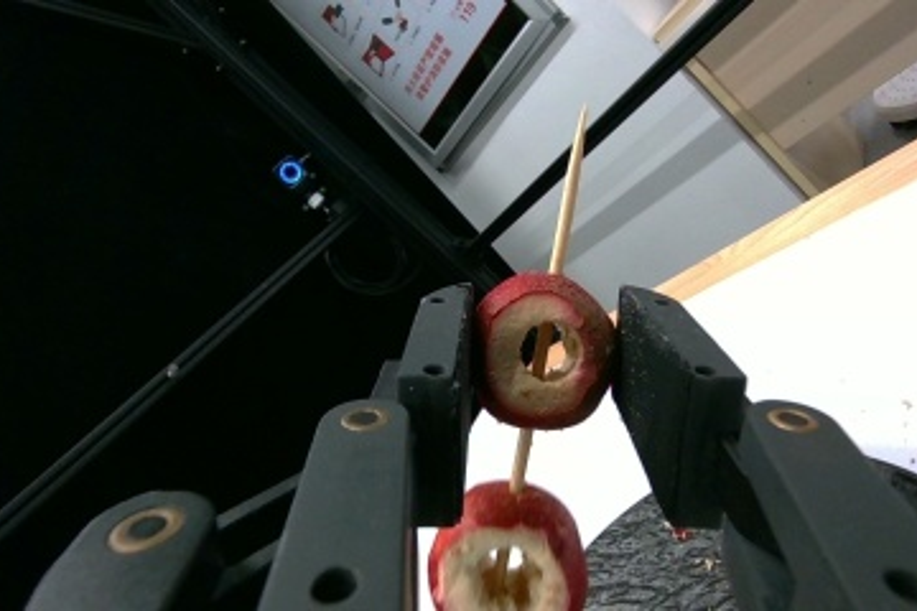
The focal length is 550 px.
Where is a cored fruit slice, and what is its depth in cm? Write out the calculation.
Position in the image: (536, 299)
Edges: (545, 273), (545, 428)
Apparent size = 428 − 273 = 155 px
Real size ≈ 3.0 cm
Distance from the camera = focal length × real size / apparent size = 550 × 3.0 / 155 = 10.6 cm
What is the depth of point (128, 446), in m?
1.126
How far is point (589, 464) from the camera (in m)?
0.376
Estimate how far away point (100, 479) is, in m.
1.081
